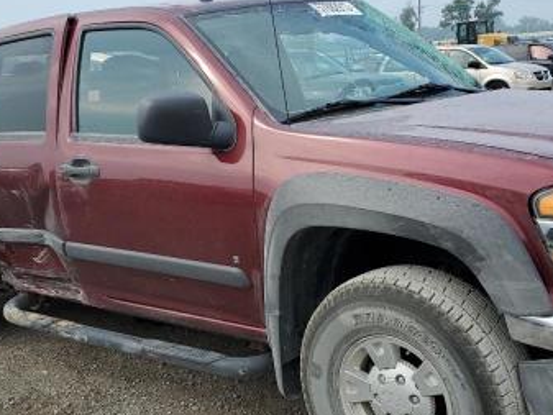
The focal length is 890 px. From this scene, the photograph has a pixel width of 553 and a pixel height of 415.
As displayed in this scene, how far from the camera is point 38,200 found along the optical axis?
4.22 metres

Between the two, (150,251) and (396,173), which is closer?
(396,173)

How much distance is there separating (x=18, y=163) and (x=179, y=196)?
1130 millimetres

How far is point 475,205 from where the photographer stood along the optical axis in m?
2.65

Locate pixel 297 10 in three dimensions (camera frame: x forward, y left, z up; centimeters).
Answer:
(401, -10, 87)

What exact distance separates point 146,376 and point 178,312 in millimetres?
859

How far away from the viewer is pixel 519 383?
8.77 ft

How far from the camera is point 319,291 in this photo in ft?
11.0

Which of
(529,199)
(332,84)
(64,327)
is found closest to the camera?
(529,199)

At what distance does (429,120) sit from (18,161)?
2.08 m

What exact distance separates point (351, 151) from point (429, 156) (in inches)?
11.7

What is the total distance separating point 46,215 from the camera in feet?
13.8

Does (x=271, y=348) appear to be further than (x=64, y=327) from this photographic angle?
No

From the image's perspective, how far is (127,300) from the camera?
4039 mm

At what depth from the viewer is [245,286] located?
11.3 ft

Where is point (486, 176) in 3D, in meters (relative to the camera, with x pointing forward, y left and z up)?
(2.66, -0.63, 0.09)

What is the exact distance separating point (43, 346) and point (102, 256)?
1.49 m

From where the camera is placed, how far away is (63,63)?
13.6 feet

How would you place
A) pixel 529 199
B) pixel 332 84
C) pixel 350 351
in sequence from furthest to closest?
pixel 332 84 → pixel 350 351 → pixel 529 199

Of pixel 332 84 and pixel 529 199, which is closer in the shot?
pixel 529 199

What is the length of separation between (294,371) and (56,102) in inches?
67.5

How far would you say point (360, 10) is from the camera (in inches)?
170

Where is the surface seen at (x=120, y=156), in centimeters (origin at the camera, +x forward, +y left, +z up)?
(376, 65, 21)
